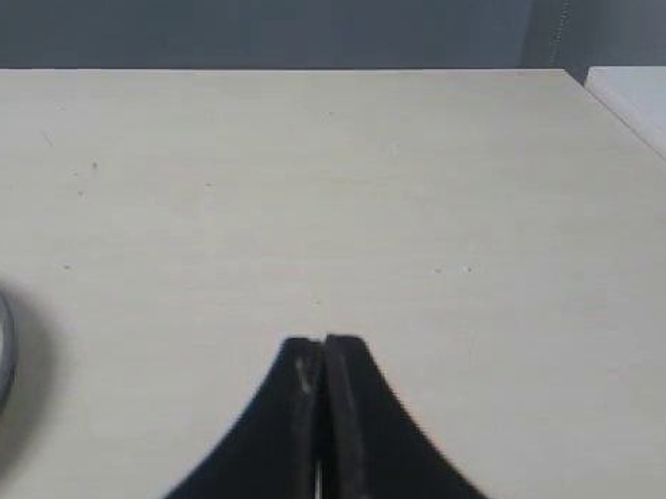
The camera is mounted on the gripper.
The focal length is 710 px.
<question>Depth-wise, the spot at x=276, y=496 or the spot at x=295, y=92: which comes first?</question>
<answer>spot at x=276, y=496</answer>
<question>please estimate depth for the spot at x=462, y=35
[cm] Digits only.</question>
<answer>95.3</answer>
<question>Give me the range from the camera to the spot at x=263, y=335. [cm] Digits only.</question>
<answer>38.1</answer>
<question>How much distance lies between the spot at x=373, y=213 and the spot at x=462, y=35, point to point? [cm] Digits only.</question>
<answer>56.3</answer>
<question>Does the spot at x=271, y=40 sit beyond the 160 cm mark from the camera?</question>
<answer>no</answer>
